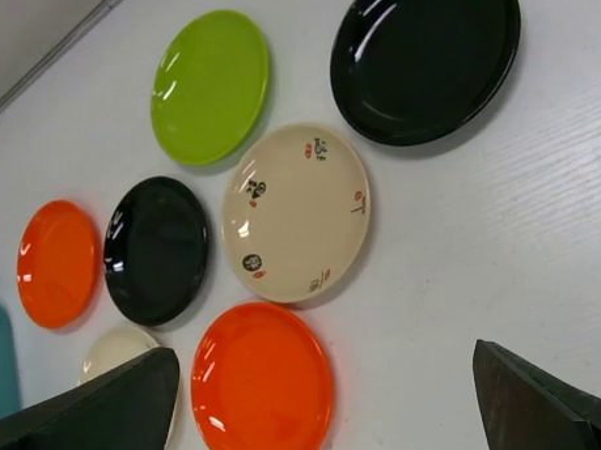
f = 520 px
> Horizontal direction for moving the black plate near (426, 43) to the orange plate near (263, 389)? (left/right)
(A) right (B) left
(B)
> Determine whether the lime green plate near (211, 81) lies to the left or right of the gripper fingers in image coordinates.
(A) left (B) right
(A)
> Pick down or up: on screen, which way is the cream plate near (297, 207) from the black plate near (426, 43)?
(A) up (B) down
(B)
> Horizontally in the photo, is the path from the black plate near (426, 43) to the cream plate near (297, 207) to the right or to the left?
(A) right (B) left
(B)
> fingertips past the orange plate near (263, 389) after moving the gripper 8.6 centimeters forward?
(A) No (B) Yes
(A)
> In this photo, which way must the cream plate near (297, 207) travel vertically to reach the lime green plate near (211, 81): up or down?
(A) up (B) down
(A)
